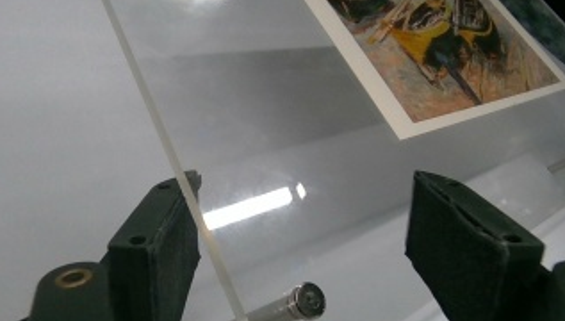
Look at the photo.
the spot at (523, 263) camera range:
6.9 cm
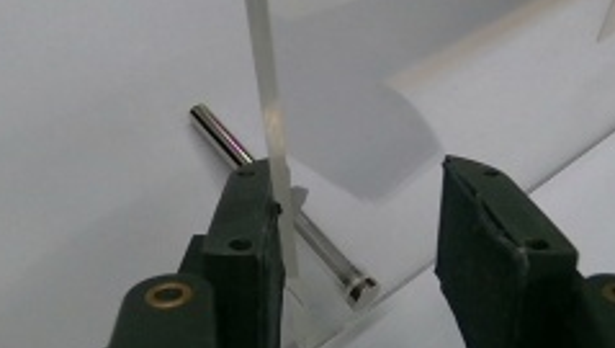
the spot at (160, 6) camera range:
17.5 cm
